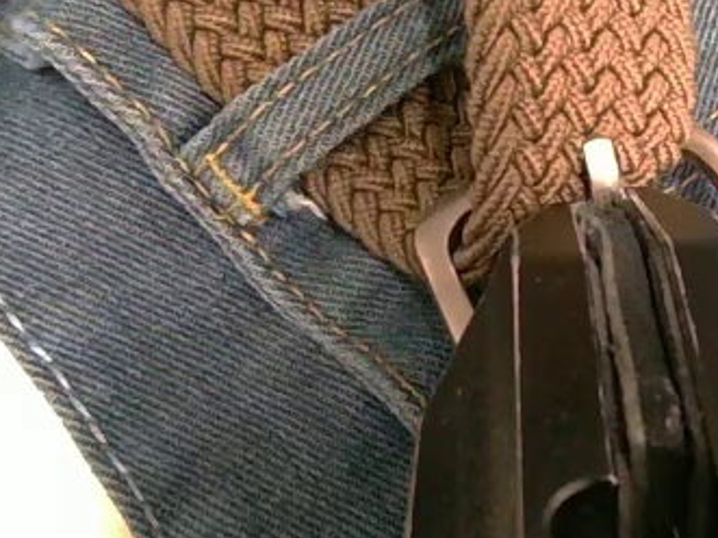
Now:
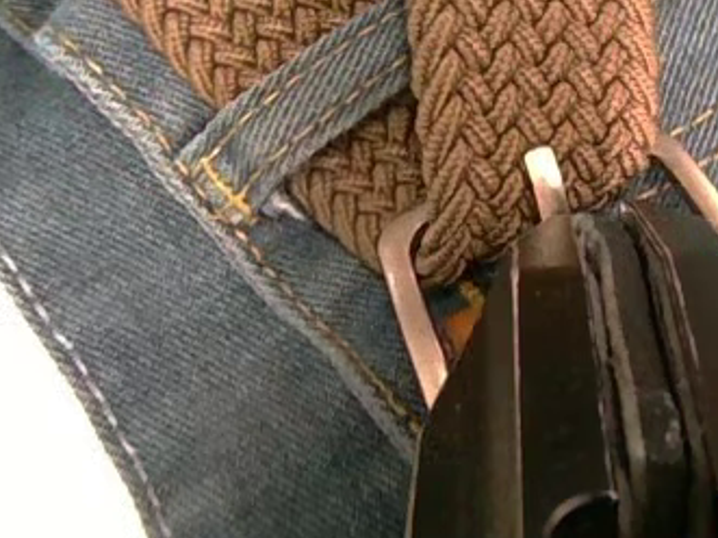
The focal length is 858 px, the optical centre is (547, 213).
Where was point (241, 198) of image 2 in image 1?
[251, 196]
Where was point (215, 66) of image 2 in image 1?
[223, 58]
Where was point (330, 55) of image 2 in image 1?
[345, 47]
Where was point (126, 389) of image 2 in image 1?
[115, 403]
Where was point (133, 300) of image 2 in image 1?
[119, 307]
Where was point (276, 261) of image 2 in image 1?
[285, 263]
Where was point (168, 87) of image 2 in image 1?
[167, 79]
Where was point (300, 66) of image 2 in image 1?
[314, 57]
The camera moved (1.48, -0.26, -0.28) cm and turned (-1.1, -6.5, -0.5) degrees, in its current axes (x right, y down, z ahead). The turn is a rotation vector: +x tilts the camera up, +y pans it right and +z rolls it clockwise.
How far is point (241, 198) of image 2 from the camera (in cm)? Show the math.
Match in image 1: (251, 196)
Lens distortion: small
Without the rotation = (251, 196) rotated by (1.1, 6.5, 0.5) degrees = (356, 178)
Shift in x = 356 - 241 = 115 px
Pixels from centre = 356 - 547 = -191 px
Depth = (focal length × move right - pixels from centre × move ahead) / shift = (858 × 1.48 - (-191) × (-0.28)) / 115 = (1269.84 - 53.48) / 115 = 1216.36 / 115 = 10.6 cm
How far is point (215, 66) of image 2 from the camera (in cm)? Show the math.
Match in image 1: (223, 58)
Lens distortion: small
Without the rotation = (223, 58) rotated by (1.1, 6.5, 0.5) degrees = (331, 44)
Shift in x = 331 - 215 = 116 px
Pixels from centre = 331 - 547 = -216 px
Depth = (focal length × move right - pixels from centre × move ahead) / shift = (858 × 1.48 - (-216) × (-0.28)) / 116 = (1269.84 - 60.48) / 116 = 1209.36 / 116 = 10.4 cm
